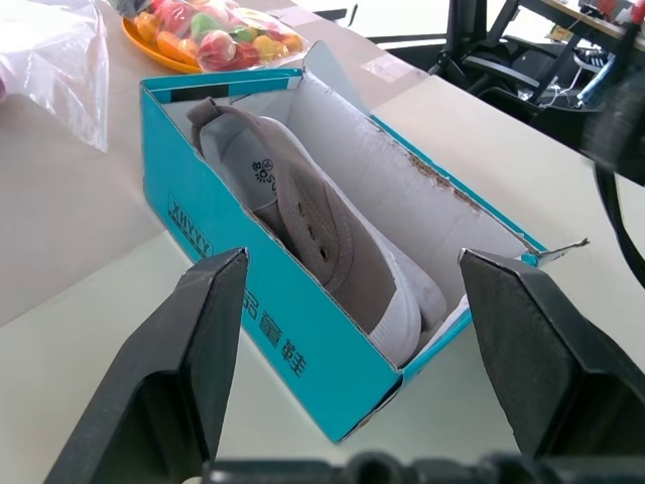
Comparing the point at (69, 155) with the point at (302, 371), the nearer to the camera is the point at (302, 371).
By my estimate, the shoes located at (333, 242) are 222 millimeters from the camera.
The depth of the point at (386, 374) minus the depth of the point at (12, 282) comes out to -64 millimeters.
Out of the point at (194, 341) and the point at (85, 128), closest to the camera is the point at (194, 341).
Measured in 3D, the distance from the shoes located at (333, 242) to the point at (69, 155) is 227 millimeters.
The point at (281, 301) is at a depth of 192 millimeters.
